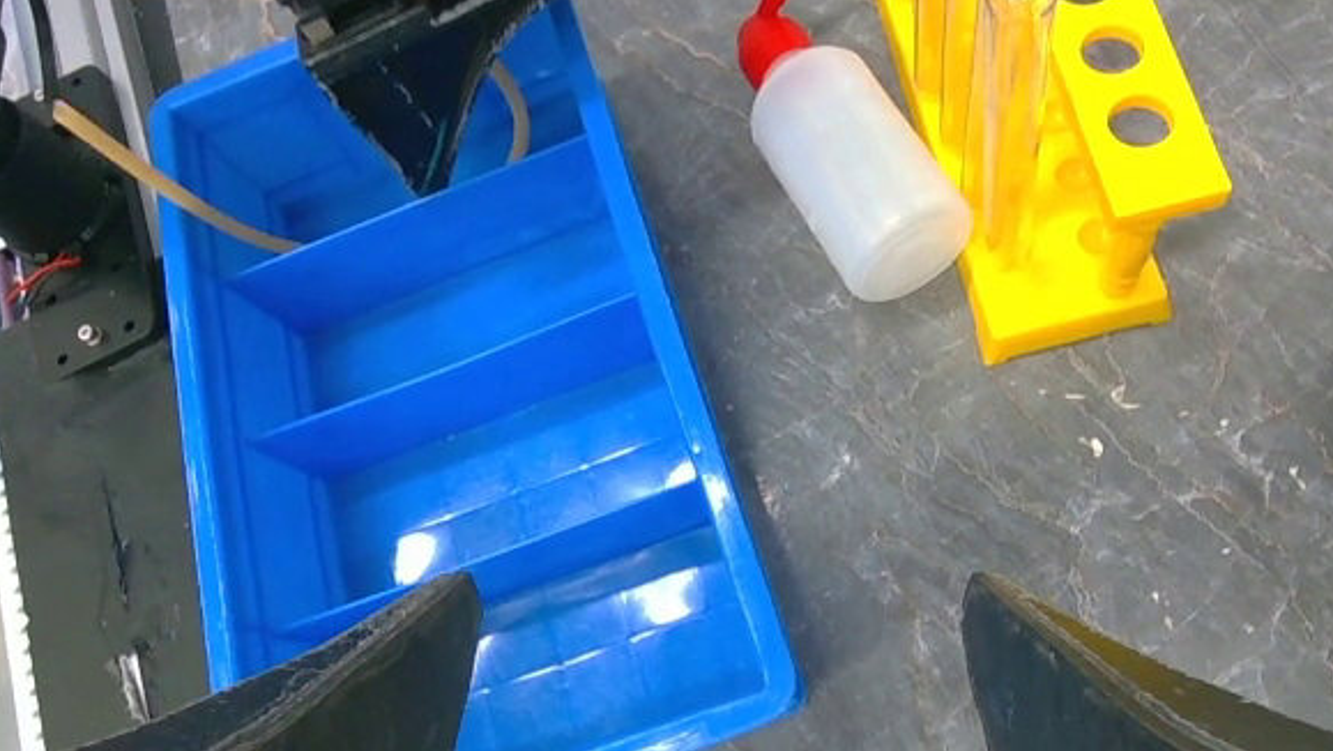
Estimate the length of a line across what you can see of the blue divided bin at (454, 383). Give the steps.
Physical size: about 20.1 cm
Edges: (191, 504), (682, 340)
Apparent size = sqrt((682 - 191)^2 + (504 - 340)^2) = 518 px
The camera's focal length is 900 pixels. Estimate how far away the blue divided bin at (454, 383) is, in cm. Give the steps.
Distance from the camera = focal length * physical size / apparent size = 900 * 20.1 / 518 = 34.9 cm
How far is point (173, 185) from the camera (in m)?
0.380
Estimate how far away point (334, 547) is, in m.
0.414
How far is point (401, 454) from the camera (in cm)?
42.2
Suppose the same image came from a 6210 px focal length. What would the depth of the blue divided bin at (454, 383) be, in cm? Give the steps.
Distance from the camera = focal length * physical size / apparent size = 6210 * 20.1 / 518 = 241.0 cm
